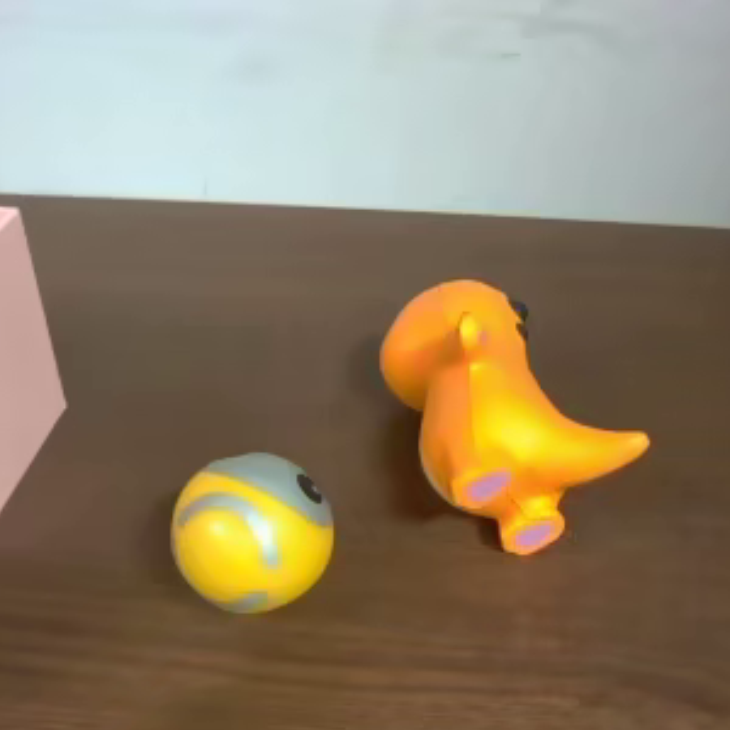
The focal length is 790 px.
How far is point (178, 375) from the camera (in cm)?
41.9
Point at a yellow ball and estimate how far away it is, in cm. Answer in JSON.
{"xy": [251, 512], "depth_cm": 27.9}
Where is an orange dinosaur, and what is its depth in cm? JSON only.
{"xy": [504, 451], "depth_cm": 30.7}
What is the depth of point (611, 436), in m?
0.32
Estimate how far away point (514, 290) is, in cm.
50.6
